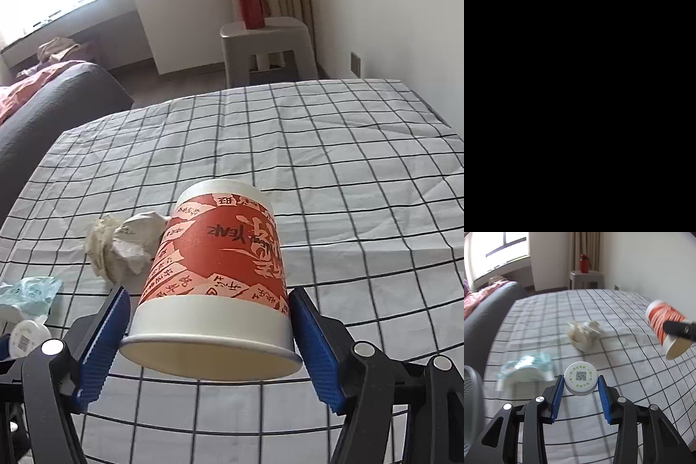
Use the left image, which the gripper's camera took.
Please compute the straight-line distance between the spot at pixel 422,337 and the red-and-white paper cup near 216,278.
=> 19.1 cm
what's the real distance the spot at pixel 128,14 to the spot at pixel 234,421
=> 236.3 cm
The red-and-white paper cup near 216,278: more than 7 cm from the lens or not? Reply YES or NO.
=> YES
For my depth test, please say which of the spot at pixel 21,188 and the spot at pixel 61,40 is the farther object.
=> the spot at pixel 61,40
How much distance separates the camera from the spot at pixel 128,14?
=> 159.3 cm
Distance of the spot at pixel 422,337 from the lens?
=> 18.1 cm
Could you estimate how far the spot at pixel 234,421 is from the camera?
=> 17.2 cm
